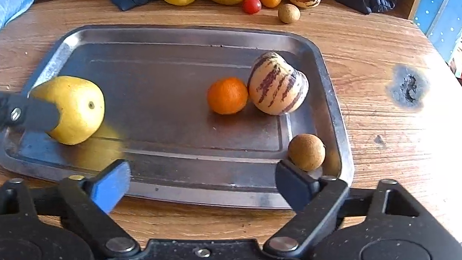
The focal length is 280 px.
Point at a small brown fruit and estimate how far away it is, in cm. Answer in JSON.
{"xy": [306, 151], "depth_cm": 18.5}
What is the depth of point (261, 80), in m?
0.211
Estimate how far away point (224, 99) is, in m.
0.216
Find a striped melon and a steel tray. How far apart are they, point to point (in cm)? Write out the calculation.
Striped melon: at (277, 84), depth ≈ 20.4 cm
Steel tray: at (162, 42), depth ≈ 30.5 cm
Offset across the image ≈ 11.4 cm
Depth offset = 30.5 − 20.4 = 10.1 cm
Straight-line distance = √(offset across the image² + depth offset²) = √(11.4² + 10.1²) = 15.2 cm
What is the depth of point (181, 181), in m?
0.193
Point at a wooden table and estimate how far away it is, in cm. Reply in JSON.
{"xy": [385, 64], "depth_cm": 28.0}
